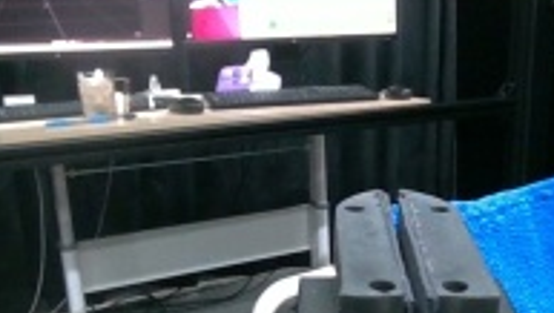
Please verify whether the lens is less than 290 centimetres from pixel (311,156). yes
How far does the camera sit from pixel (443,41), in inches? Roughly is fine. 100 inches
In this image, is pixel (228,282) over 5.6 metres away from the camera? no
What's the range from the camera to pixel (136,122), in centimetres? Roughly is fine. 131 centimetres
